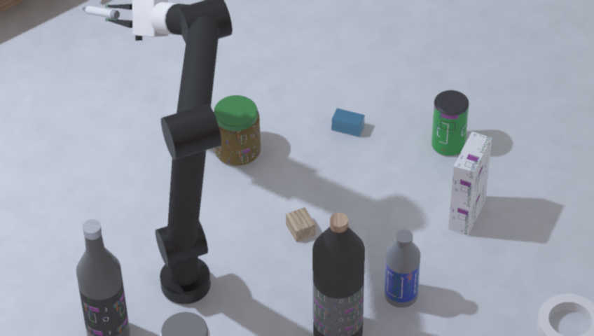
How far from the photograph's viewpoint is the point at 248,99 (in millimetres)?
3332

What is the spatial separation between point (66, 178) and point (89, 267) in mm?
455

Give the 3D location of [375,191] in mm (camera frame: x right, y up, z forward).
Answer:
(148, -44, 3325)

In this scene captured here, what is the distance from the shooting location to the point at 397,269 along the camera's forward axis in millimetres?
3063

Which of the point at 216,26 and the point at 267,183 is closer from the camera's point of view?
the point at 216,26

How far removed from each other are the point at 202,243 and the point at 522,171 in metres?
0.673

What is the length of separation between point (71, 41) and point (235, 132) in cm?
50.0

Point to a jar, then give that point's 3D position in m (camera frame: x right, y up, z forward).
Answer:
[238, 130], at (-0.110, 0.070, 3.295)

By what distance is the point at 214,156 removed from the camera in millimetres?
3389

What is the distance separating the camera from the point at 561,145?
3397 millimetres

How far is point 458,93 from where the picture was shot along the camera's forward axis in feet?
10.903

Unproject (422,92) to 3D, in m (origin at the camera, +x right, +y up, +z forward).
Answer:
(0.249, 0.150, 3.494)

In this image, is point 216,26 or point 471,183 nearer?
point 216,26

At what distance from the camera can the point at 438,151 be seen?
3.379 metres

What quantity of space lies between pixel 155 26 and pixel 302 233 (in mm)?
498

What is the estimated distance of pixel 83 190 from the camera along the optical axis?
3.336 meters

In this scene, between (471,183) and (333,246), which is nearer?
(333,246)

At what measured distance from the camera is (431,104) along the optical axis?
3472 mm
